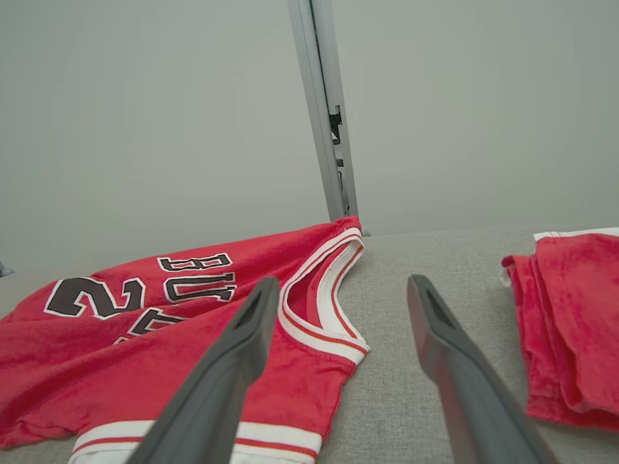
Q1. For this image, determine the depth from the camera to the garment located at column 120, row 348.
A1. 23.7 centimetres.

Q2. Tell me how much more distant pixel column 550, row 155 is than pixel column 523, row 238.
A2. 24.0 centimetres.

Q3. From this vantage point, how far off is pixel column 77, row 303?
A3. 26.4 centimetres.

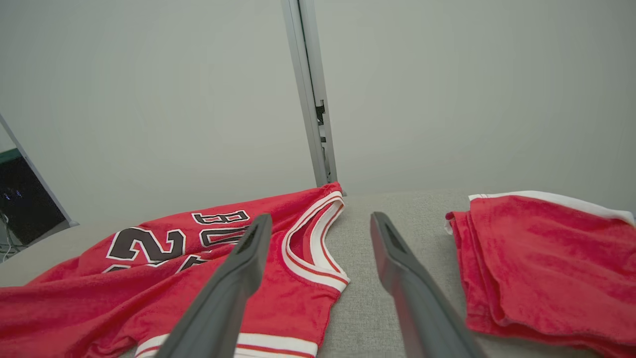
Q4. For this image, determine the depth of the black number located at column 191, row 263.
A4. 26.3 centimetres.

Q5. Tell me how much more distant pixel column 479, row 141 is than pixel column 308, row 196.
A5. 29.6 centimetres.

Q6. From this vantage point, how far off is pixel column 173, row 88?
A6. 65.6 centimetres.

